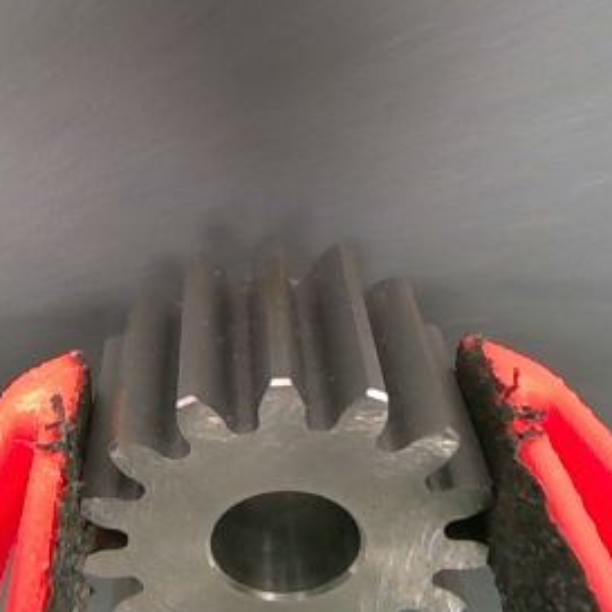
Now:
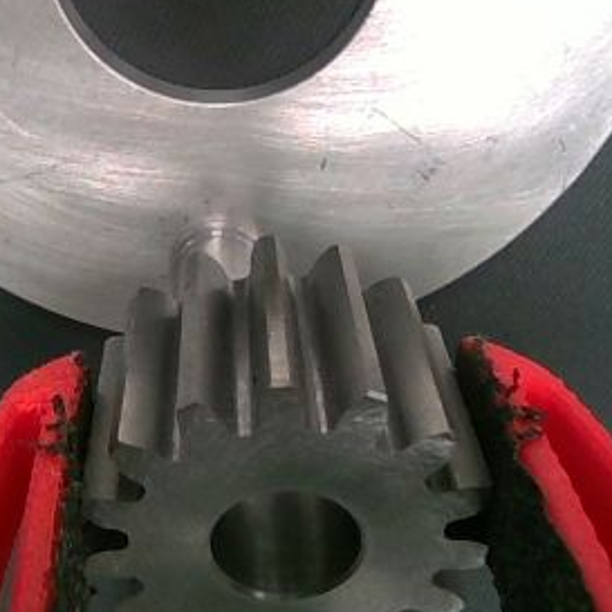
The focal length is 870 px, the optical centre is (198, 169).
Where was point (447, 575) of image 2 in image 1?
on the gripper
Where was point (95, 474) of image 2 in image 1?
on the gripper
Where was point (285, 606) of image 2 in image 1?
moved
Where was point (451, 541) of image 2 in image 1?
on the gripper
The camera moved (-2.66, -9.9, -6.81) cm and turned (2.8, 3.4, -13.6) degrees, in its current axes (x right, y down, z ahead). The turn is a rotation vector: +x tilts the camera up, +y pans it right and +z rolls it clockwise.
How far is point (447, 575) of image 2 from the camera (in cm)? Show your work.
Same point in image 1: it moves with the camera, so can't triangulate
Depth by eye ≈ 8.9 cm
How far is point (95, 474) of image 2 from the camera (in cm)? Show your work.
Same point in image 1: it moves with the camera, so can't triangulate
Depth by eye ≈ 8.4 cm
